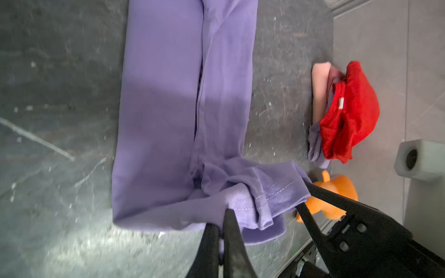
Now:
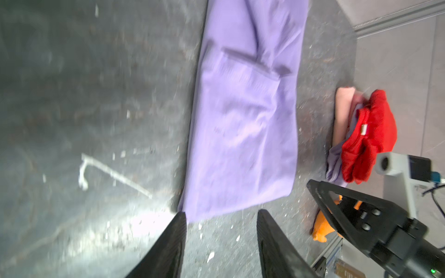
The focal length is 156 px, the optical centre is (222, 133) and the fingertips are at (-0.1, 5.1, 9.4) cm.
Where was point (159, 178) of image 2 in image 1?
[82, 138]
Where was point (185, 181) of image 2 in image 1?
[117, 143]
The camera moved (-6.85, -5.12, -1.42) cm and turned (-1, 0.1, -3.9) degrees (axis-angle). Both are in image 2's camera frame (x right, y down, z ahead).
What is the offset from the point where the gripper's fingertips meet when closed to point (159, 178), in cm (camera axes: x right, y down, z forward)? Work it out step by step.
In image 1: (82, 138)
Lens distortion: small
Without the rotation = (82, 138) rotated by (1, -0.1, 3.9) degrees = (82, 126)
Shift in x = 82 - 159 = -77 px
Pixels from centre = 82 - 222 = -140 px
Depth = (focal length × move right - pixels from centre × move ahead) / shift = (156 × (-6.85) - (-140) × (-1.42)) / (-77) = (-1068.6 - 198.8) / (-77) = -1267.4 / (-77) = 16.5 cm
Right of the camera ≈ -6.7 cm
Down from the camera ≈ 4.5 cm
Offset = (right, down, depth) - fingertips = (-6.7, 4.5, 16.5) - (-0.1, 5.1, 9.4) = (-6.6, -0.6, 7.1) cm
Is that point where the fingertips would close? no
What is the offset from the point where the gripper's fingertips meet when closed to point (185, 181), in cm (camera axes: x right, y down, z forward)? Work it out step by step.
In image 1: (117, 143)
Lens distortion: small
Without the rotation = (117, 143) rotated by (1, -0.1, 3.9) degrees = (116, 133)
Shift in x = 116 - 185 = -69 px
Pixels from centre = 116 - 222 = -106 px
Depth = (focal length × move right - pixels from centre × move ahead) / shift = (156 × (-6.85) - (-106) × (-1.42)) / (-69) = (-1068.6 - 150.52) / (-69) = -1219.12 / (-69) = 17.7 cm
Right of the camera ≈ -4.1 cm
Down from the camera ≈ 5.1 cm
Offset = (right, down, depth) - fingertips = (-4.1, 5.1, 17.7) - (-0.1, 5.1, 9.4) = (-4.0, 0.0, 8.3) cm
Is that point where the fingertips would close? no
